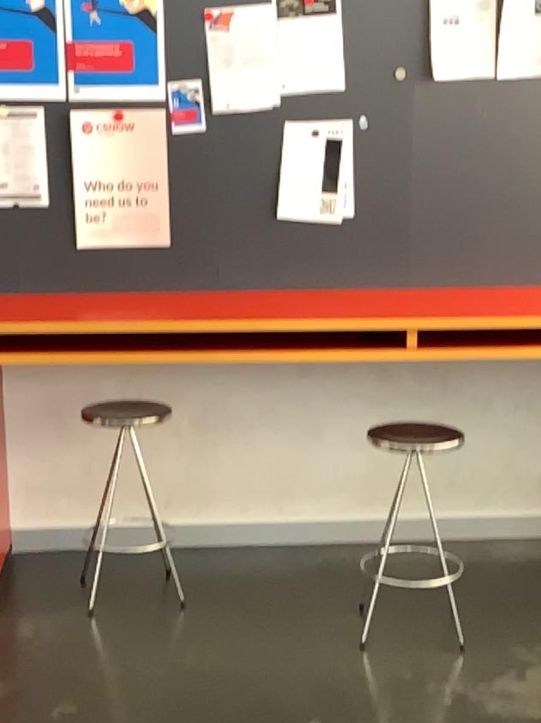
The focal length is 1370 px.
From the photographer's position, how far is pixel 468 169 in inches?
174

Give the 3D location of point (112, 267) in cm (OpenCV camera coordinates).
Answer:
(-50, -30, 438)

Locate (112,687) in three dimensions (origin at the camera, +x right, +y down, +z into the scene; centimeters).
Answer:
(-42, 87, 363)

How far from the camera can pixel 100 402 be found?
14.9 ft

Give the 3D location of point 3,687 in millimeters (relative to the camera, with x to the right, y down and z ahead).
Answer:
(-709, 864, 3614)

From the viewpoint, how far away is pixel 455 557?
4593 millimetres

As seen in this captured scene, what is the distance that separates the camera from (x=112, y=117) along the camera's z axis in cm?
432

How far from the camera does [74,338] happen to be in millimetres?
4030

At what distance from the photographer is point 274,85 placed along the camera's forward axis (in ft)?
14.2

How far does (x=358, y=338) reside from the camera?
4.20m

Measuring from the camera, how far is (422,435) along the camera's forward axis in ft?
14.6

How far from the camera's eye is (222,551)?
467cm
